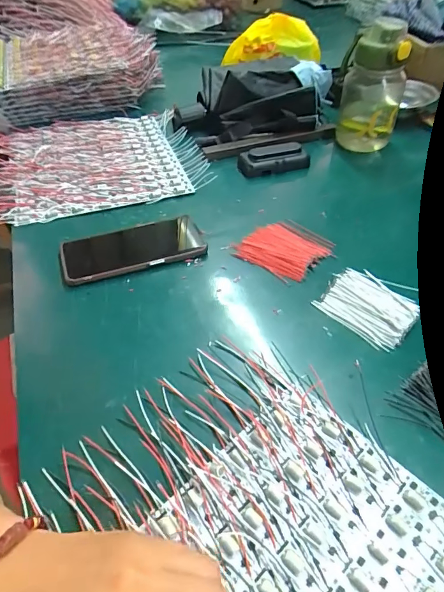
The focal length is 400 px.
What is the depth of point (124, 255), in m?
0.47
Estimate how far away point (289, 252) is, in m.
0.46
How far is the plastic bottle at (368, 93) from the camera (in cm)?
59.8
